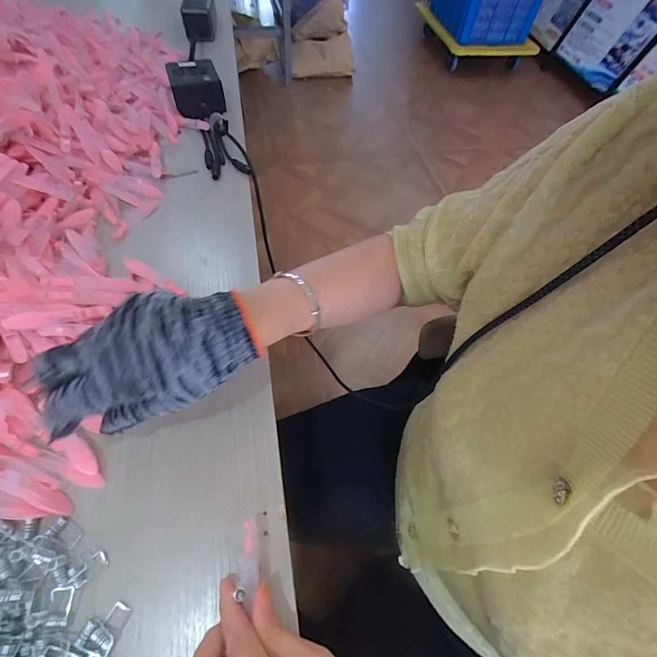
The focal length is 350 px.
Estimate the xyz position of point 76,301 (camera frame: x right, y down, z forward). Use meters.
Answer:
(-0.233, -0.025, 0.324)

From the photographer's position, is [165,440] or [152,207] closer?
[165,440]

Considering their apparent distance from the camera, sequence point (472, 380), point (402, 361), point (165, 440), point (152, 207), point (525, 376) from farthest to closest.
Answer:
point (402, 361) > point (152, 207) > point (165, 440) > point (472, 380) > point (525, 376)

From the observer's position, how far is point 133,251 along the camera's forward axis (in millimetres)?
551

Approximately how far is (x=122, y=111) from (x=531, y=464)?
0.611 metres

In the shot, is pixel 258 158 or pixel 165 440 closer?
pixel 165 440

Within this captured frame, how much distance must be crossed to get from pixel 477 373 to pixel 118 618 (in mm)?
290

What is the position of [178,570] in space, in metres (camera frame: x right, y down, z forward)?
(-0.106, 0.171, 0.248)

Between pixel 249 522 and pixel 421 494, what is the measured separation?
159 mm

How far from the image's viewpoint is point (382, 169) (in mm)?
1732

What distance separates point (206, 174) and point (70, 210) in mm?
163

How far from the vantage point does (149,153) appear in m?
0.465

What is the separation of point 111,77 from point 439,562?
75.4 cm

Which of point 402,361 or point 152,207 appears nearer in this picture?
point 152,207

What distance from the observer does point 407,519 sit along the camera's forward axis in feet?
1.154

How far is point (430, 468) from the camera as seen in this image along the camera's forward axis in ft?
1.000

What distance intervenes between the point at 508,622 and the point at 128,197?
0.533 meters

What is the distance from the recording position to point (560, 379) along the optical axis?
0.189 meters

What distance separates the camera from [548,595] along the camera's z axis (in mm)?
193

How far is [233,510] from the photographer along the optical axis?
0.877 ft

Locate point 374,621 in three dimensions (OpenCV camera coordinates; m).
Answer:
(0.055, 0.351, 0.420)

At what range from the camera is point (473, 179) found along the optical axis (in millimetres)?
1907

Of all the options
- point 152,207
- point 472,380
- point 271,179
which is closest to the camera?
point 472,380
